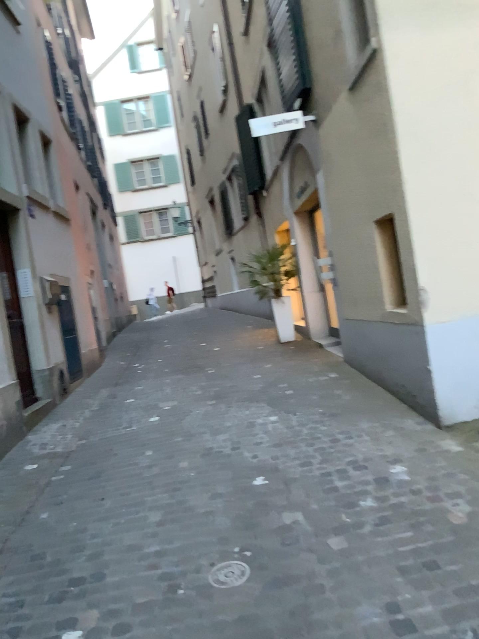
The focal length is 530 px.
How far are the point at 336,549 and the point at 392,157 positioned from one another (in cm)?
254

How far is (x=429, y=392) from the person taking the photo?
364cm

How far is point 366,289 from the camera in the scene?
183 inches

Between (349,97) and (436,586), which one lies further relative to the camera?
(349,97)

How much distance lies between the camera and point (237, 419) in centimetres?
455

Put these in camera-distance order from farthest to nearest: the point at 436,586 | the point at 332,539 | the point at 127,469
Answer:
the point at 127,469
the point at 332,539
the point at 436,586

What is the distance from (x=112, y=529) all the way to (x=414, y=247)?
8.57 feet

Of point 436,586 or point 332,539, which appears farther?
point 332,539

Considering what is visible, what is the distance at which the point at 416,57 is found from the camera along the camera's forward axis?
3.63 metres

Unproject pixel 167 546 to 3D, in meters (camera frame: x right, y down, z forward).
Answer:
(-0.36, 1.17, 2.64)

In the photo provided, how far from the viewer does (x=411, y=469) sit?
3.06 m

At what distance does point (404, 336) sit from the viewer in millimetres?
3924

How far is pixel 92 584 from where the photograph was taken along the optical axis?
7.96ft

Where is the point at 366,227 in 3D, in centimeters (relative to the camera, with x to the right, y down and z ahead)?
(105, -70, 434)

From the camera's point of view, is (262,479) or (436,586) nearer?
(436,586)

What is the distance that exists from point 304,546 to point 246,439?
157cm

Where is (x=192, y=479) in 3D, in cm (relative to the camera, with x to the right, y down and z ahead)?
(-30, 108, 343)

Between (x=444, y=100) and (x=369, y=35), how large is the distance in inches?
28.6

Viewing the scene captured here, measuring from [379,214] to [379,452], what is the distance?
1.78 m

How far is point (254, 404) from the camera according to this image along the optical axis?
16.1ft

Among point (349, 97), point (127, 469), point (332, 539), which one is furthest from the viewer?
point (349, 97)

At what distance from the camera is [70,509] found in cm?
326

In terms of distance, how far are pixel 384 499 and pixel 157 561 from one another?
1.20 m
